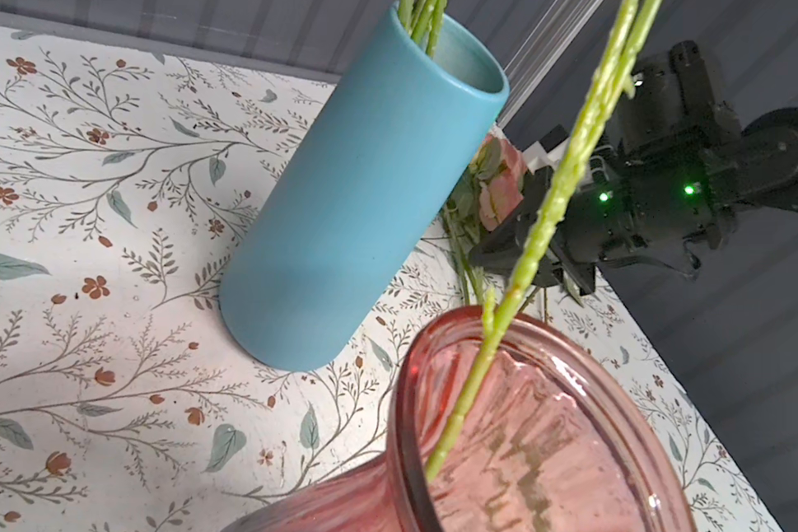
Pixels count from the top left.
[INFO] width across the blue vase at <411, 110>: 8 cm
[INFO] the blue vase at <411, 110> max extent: 22 cm
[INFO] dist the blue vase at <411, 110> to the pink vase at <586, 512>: 17 cm
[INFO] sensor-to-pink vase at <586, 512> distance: 17 cm
